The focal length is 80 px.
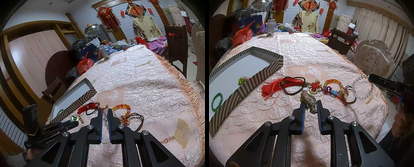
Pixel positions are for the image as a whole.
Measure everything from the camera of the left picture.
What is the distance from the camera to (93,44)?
2.953ft

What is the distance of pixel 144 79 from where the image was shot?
264 millimetres

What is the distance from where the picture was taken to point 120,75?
0.402m

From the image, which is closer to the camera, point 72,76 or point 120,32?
point 72,76

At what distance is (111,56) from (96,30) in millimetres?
1458

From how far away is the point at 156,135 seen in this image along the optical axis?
0.120 m

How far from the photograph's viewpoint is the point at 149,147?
0.138ft

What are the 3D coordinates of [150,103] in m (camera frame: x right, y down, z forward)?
(0.133, 0.034, 0.193)

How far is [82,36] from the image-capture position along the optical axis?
226.7 centimetres

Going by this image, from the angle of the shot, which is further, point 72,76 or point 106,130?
point 72,76

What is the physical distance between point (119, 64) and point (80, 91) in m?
0.331

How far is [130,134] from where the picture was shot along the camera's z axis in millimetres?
61

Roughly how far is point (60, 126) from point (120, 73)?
1.232 ft

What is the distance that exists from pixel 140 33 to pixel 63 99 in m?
2.931

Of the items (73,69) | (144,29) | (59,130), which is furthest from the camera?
(144,29)

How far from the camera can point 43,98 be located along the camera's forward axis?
784 mm

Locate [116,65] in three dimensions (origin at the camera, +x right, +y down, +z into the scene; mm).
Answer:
(95, -179, 537)
